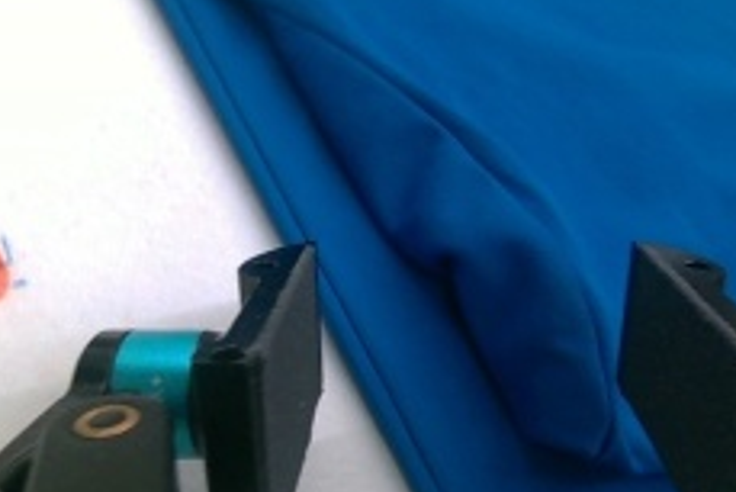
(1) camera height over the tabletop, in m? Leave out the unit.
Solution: 0.105
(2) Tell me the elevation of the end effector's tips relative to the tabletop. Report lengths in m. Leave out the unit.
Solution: 0.023
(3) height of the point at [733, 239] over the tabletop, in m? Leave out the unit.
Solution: 0.000
